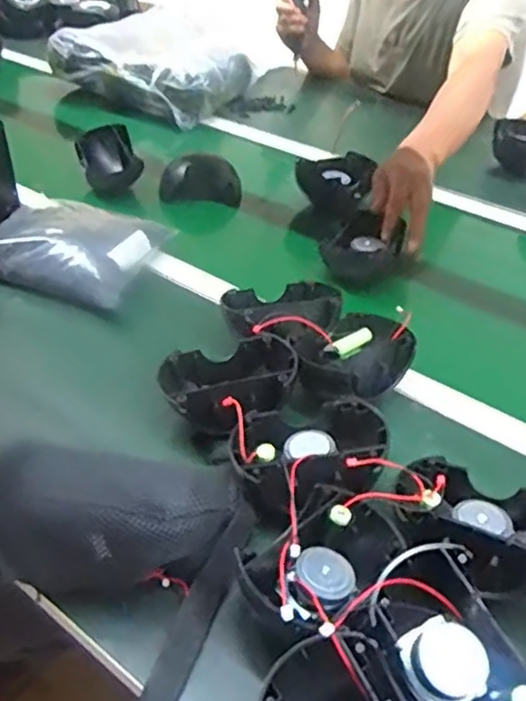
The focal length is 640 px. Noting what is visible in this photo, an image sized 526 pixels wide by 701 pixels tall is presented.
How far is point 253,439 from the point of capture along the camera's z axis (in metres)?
0.588

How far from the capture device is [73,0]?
167.0 centimetres

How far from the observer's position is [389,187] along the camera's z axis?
871mm

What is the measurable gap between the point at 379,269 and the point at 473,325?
0.268m

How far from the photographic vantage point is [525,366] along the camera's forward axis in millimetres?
1081

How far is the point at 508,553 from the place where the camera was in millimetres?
512

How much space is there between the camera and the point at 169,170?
1.019m

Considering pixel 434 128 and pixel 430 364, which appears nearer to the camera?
pixel 434 128

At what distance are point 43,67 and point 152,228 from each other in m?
0.792

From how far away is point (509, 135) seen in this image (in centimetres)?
116.1

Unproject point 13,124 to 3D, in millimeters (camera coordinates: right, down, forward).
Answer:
(-617, -561, 1517)

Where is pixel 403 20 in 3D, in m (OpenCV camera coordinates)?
(0.289, -0.688, 1.356)

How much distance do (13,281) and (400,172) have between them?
52.4 cm

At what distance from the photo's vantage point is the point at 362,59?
148.9 cm

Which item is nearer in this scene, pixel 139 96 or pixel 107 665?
pixel 107 665

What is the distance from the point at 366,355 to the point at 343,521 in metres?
0.206

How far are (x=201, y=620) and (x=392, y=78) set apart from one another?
49.99 inches

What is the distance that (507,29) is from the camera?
1175 millimetres

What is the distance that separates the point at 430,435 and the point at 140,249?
0.429 m

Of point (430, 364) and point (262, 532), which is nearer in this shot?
point (262, 532)

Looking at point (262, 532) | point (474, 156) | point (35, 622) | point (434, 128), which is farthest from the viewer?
point (474, 156)

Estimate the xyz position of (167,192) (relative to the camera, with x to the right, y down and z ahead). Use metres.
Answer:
(-0.156, -0.257, 1.024)

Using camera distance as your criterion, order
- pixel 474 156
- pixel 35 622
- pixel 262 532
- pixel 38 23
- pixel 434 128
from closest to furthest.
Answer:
pixel 262 532 → pixel 35 622 → pixel 434 128 → pixel 474 156 → pixel 38 23
